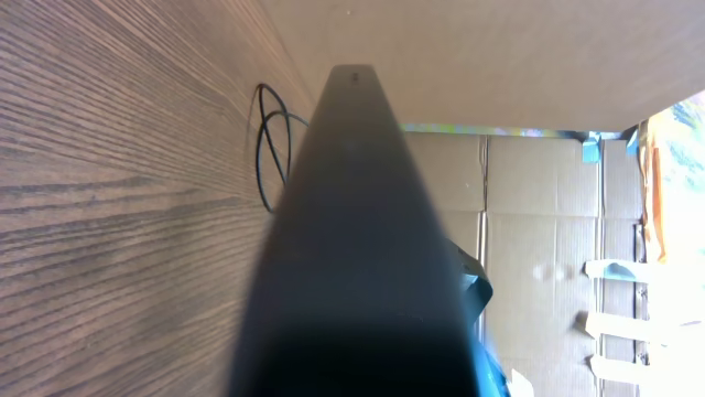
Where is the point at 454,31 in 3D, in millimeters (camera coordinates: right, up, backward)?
(147, 245, -519)

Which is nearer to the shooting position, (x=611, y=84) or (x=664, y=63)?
(x=664, y=63)

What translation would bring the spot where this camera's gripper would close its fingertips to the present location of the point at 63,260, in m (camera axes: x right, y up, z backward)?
(-0.157, 0.000, -0.097)

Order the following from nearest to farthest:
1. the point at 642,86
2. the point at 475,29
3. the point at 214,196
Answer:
the point at 214,196, the point at 475,29, the point at 642,86

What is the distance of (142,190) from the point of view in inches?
9.95

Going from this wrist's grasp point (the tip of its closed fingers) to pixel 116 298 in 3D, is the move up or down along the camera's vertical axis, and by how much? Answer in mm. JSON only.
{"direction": "down", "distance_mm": 31}

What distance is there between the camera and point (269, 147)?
1.678 feet

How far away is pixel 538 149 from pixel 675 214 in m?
0.39

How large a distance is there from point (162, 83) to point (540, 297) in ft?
3.36

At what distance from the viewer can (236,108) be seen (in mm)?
400

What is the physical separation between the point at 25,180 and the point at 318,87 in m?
0.61

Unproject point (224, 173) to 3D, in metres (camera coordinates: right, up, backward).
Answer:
(-0.137, 0.027, -0.379)

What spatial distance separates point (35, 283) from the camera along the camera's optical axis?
0.18 metres

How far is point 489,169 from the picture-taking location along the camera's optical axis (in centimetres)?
100.8

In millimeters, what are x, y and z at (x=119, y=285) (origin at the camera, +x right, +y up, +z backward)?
(-155, -57, -235)

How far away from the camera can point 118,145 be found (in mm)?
229

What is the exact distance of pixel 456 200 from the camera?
1016 mm

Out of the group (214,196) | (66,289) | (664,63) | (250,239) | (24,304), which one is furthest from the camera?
(664,63)

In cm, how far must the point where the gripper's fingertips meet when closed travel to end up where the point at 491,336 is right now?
102.6

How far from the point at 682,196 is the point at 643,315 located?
0.33 m

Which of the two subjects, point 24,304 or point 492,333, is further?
point 492,333

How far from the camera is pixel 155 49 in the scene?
0.26 metres

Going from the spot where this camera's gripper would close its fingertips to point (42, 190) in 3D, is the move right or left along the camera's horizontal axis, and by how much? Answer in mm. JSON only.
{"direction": "left", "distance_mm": 156}

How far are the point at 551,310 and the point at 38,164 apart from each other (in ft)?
3.60

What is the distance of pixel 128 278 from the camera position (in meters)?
0.24

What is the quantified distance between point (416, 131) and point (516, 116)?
10.75 inches

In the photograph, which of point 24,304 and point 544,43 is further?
point 544,43
